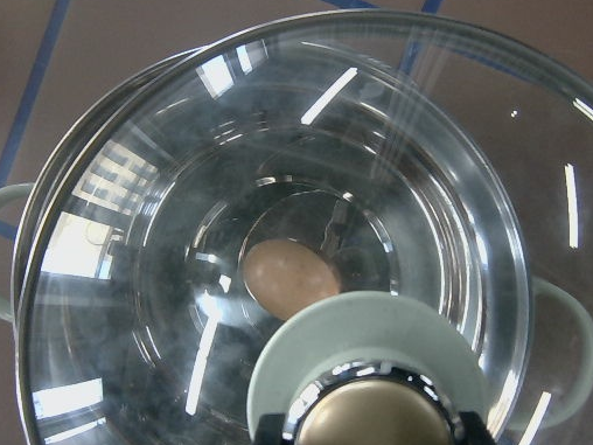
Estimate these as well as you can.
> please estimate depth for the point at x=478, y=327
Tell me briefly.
26.9 cm, roughly.
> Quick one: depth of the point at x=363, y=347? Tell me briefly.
Estimated at 15.1 cm.
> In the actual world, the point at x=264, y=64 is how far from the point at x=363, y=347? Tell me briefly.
approx 10.6 cm
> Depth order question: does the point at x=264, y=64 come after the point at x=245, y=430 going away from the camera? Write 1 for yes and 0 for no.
0
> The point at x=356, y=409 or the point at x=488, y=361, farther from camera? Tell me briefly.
The point at x=488, y=361 is further away.
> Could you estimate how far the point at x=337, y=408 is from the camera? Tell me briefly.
About 13.1 cm from the camera.
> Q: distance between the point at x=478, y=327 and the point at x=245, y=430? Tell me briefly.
Looks like 12.8 cm.
